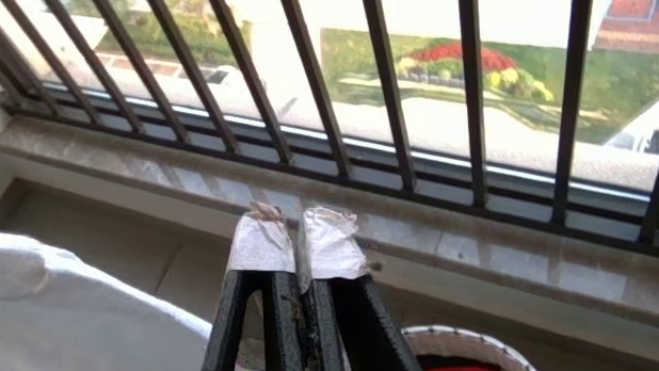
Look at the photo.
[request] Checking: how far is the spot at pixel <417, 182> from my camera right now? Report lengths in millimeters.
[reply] 1272 mm.
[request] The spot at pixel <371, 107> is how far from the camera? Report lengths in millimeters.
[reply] 1281 mm.
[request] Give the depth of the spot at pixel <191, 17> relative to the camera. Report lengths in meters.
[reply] 1.283 m.
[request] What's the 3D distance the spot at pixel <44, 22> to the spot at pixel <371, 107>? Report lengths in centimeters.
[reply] 75.8 cm.
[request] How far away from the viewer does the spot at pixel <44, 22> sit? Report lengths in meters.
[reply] 1.483 m.
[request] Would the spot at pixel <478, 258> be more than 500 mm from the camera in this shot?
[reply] Yes.
